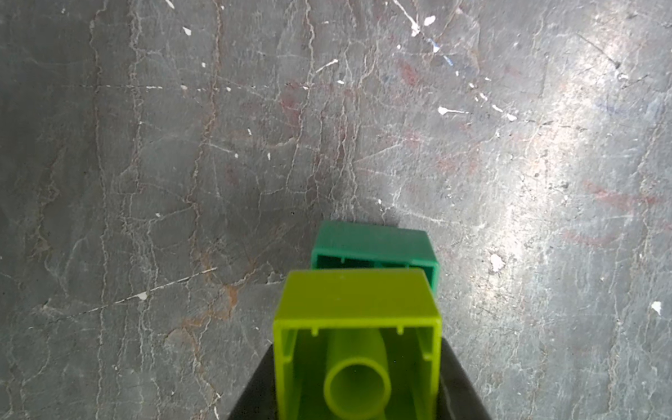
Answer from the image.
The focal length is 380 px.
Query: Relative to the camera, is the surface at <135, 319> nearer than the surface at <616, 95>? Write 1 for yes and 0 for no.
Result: 0
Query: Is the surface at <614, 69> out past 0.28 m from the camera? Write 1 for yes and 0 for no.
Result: 0
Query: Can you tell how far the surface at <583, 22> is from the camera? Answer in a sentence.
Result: As far as I can tell, the surface at <583, 22> is 0.126 m from the camera.
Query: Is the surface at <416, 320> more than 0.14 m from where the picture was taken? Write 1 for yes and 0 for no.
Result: 0
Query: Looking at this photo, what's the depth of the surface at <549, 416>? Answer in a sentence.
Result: The distance from the camera to the surface at <549, 416> comes out to 0.179 m.
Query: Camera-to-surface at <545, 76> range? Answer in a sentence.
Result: Seen from the camera, the surface at <545, 76> lies at a depth of 0.133 m.
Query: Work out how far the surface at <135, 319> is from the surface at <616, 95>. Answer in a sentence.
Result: Taking depth into account, the surface at <135, 319> and the surface at <616, 95> are 0.216 m apart.
